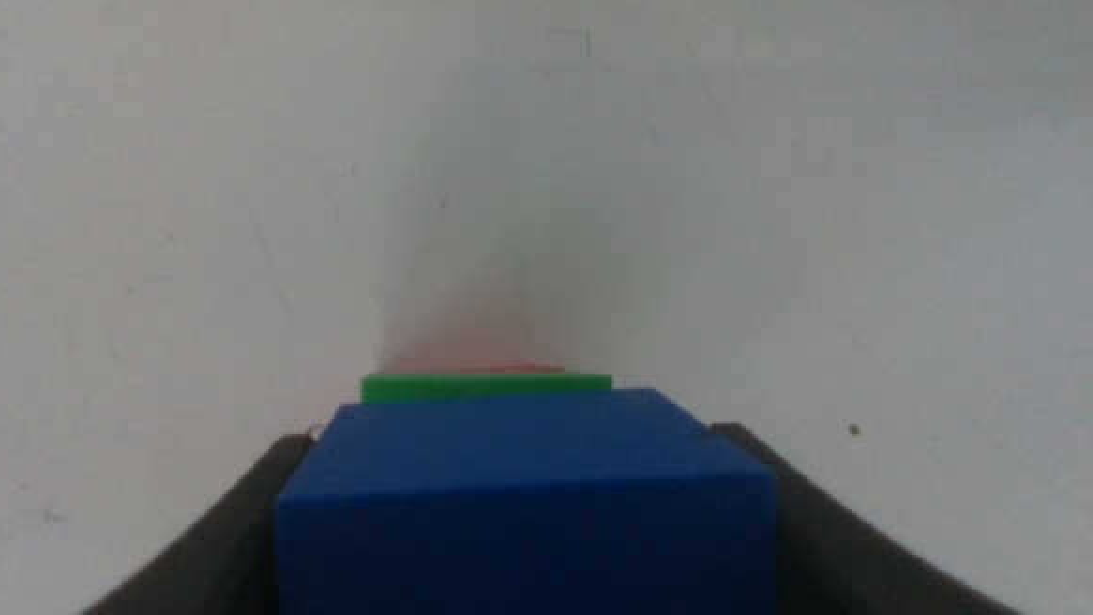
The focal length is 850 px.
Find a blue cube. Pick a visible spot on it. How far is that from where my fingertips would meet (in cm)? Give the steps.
Where the fingertips would meet: at (517, 498), depth ≈ 11.9 cm
Blue cube: at (558, 502), depth ≈ 10.8 cm
Ahead = object depth - fingertip depth = 10.8 - 11.9 = -1.1 cm
Right of the fingertips ≈ 0.5 cm
Down from the fingertips ≈ -0.2 cm
Straight-line distance = √(ahead² + right² + down²) = √((-1.1)² + 0.5² + (-0.2)²) = 1.2 cm
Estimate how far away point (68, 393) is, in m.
0.25
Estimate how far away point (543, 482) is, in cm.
10.9
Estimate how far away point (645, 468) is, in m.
0.11
